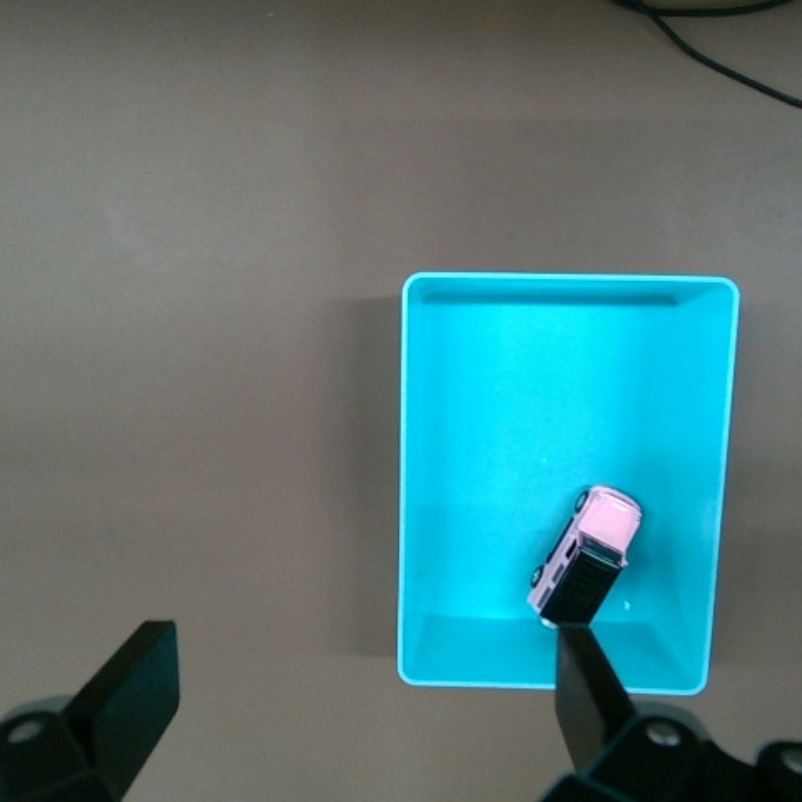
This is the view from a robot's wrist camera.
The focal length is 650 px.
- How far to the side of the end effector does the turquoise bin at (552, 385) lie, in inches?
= 5.3 right
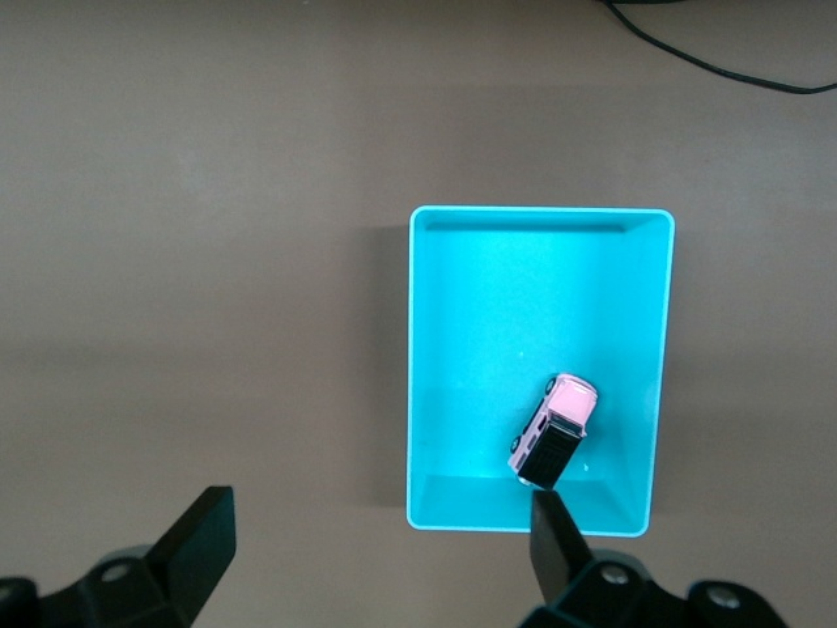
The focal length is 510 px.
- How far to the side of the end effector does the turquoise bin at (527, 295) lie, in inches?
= 5.3 right
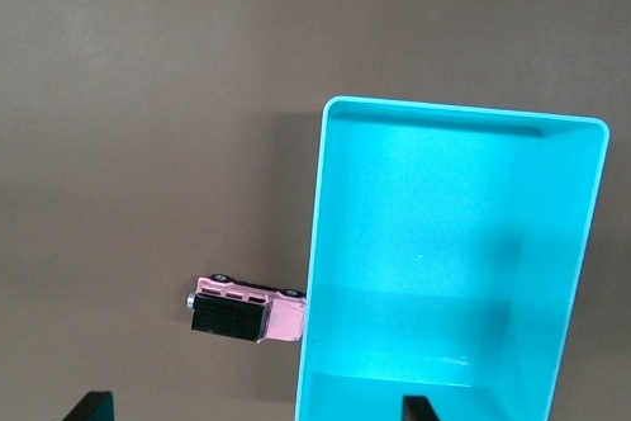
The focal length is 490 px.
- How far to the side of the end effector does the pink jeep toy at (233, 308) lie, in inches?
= 1.9 left
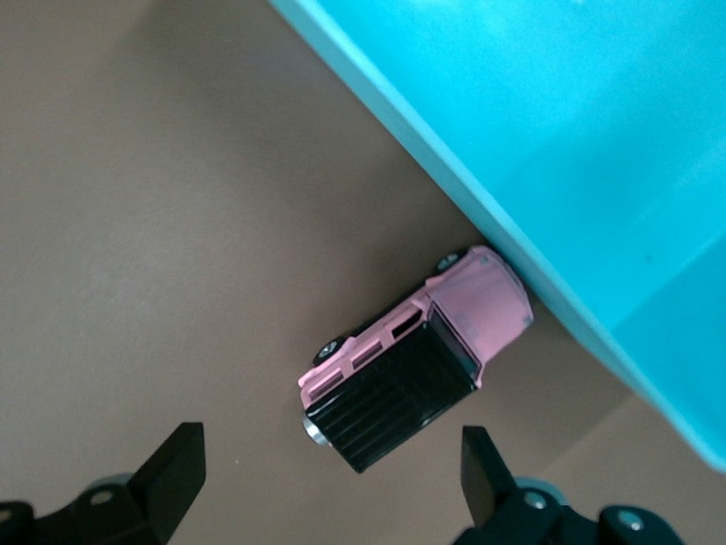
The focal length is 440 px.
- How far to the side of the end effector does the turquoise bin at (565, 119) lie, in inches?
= 4.5 right
